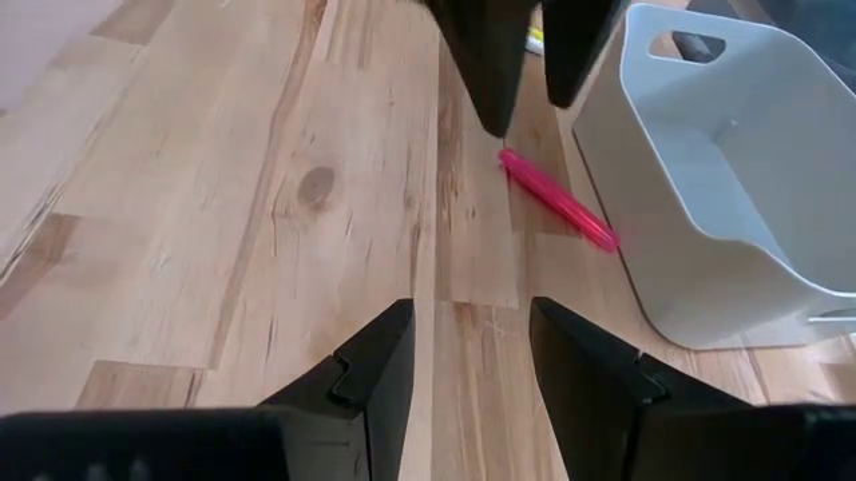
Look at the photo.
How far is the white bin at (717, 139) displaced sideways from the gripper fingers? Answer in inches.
Just about 8.1 inches right.
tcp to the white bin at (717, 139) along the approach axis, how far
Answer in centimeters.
About 24.2 centimeters.
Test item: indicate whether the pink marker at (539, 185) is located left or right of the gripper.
right
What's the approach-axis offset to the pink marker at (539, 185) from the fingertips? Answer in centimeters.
15.9 centimeters or so.
